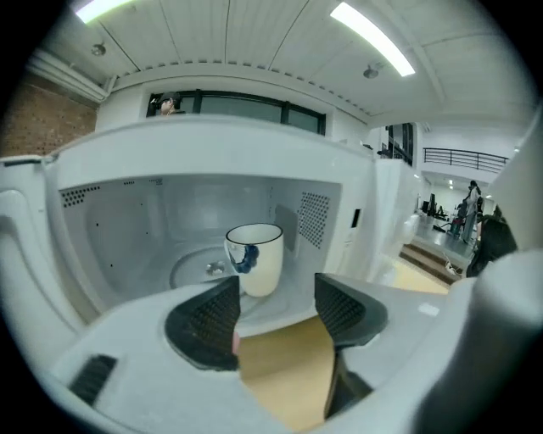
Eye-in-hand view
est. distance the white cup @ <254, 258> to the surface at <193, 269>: 16.6 cm
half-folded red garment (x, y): half-folded red garment not found
